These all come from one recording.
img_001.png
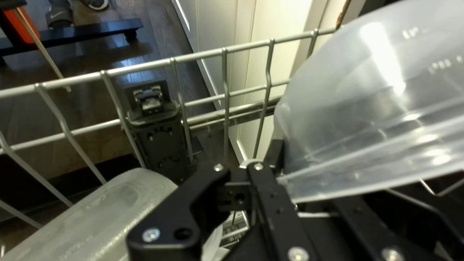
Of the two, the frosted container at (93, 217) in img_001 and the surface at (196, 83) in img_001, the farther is the surface at (196, 83) in img_001.
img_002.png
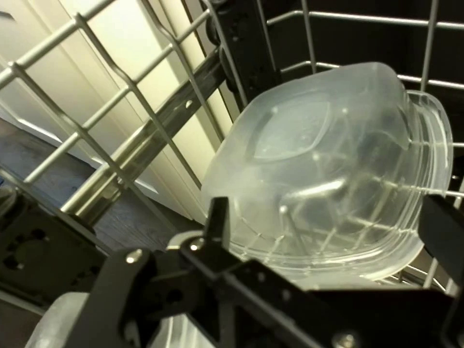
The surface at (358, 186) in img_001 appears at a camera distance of 0.099m.
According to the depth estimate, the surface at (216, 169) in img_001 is 0.123m from the camera.
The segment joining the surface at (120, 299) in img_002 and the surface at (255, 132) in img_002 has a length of 0.184m.
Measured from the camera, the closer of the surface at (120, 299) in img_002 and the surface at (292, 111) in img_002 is the surface at (120, 299) in img_002.
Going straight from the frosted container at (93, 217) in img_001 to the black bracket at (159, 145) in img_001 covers 0.081m.
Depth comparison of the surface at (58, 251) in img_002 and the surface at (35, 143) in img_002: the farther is the surface at (35, 143) in img_002.
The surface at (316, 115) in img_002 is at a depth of 0.230m.
